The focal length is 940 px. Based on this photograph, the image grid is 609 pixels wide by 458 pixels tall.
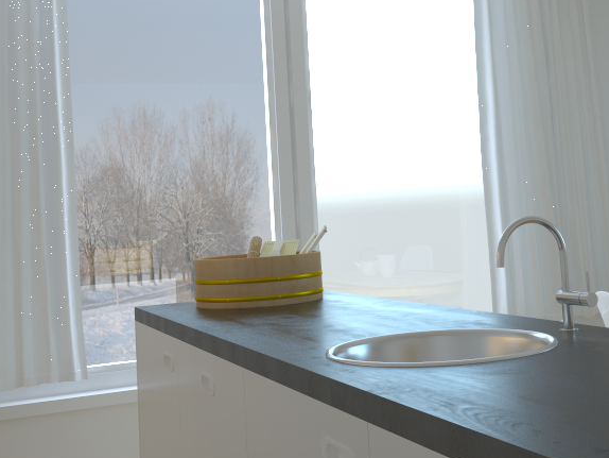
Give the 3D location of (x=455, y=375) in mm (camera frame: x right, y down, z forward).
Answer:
(216, 208, 1355)

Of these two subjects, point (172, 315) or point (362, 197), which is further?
point (362, 197)

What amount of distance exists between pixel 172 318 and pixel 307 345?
0.81m

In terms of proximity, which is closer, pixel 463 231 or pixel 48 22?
pixel 48 22

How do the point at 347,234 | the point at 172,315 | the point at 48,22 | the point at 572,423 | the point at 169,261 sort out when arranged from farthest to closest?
the point at 347,234
the point at 169,261
the point at 48,22
the point at 172,315
the point at 572,423

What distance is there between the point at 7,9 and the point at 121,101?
1.96 feet

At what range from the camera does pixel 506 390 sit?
122 centimetres

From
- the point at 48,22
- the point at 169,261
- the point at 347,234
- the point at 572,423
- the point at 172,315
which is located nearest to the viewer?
the point at 572,423

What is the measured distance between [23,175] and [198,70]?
0.90 m

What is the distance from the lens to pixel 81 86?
159 inches

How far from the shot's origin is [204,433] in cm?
219

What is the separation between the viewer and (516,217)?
4.53 m

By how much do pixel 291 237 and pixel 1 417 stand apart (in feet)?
4.52

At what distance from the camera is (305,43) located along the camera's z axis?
436cm

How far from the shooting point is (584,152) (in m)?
4.69

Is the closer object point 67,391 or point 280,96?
point 67,391

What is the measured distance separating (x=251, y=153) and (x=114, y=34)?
80 cm

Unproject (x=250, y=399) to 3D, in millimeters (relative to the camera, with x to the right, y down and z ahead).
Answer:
(-98, 315, 1819)

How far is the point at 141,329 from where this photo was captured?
2884 mm

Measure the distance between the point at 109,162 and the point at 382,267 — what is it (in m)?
1.35

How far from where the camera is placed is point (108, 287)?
160 inches

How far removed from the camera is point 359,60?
176 inches

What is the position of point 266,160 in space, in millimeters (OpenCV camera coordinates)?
(-171, -311, 4305)
